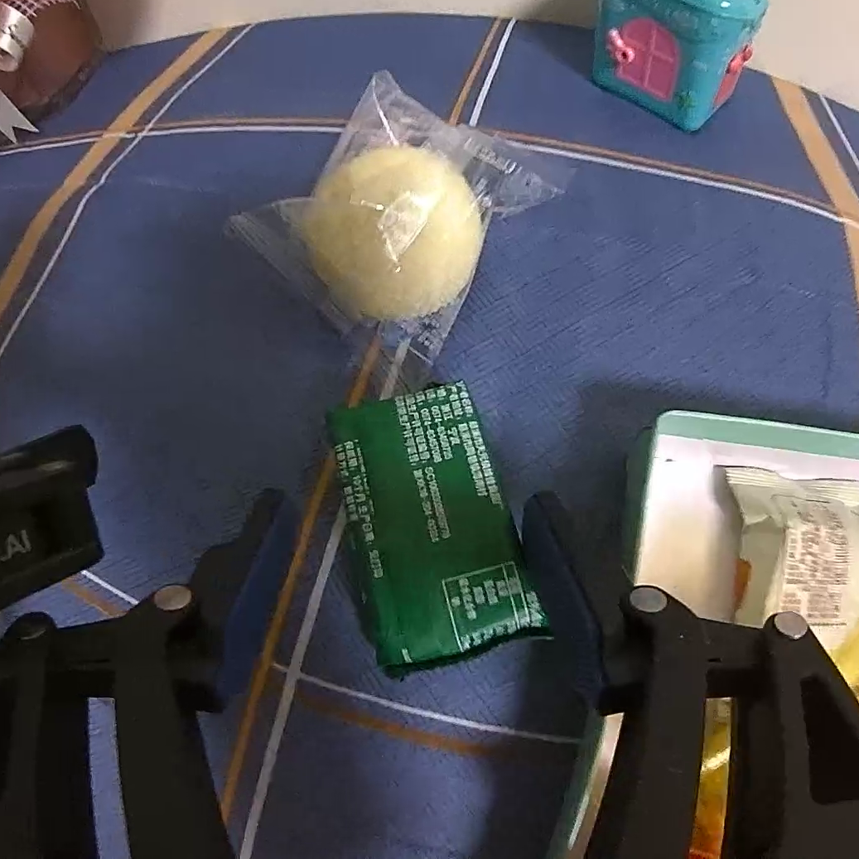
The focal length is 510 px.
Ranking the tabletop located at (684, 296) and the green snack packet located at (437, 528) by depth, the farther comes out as the tabletop.
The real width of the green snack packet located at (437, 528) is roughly 4.1 cm.
